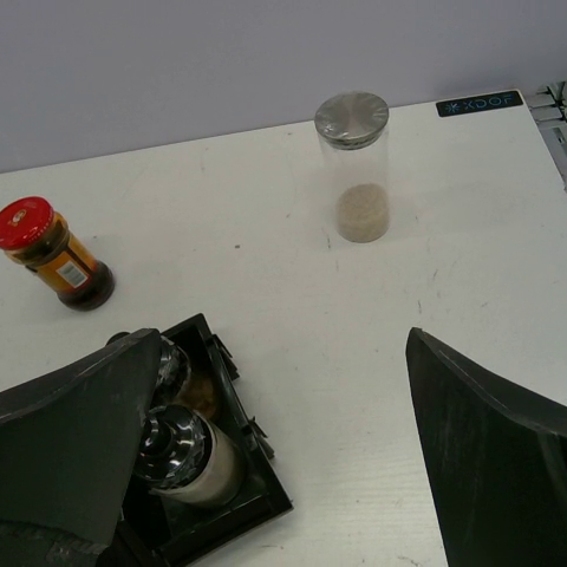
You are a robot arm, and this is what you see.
the silver-lidded jar at x=352, y=118 forward offset from the fingertips along the gripper's axis (inches) = 12.0
the silver-lidded jar at x=352, y=118 side relative to gripper (left/right) = right
